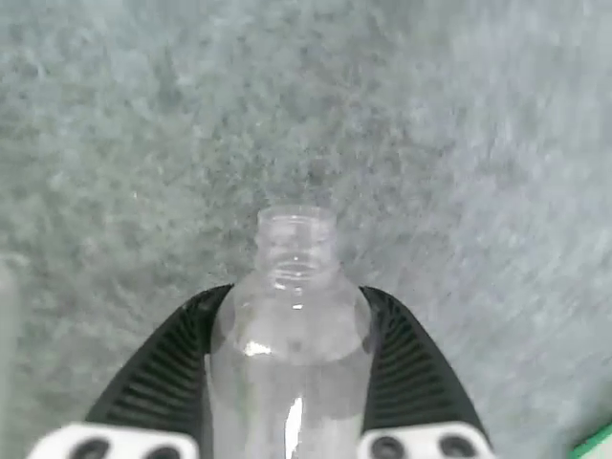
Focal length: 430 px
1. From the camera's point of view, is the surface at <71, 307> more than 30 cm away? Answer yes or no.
no
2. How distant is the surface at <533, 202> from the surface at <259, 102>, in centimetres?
Just about 10.4 cm.
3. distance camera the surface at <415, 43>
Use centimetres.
Depth: 14.3 cm.
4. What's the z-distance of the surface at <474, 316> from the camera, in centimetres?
Roughly 15.8 cm.
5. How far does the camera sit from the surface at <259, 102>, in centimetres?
Roughly 13.6 cm.
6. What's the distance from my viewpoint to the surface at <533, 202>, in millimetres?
It's roughly 158 mm from the lens.
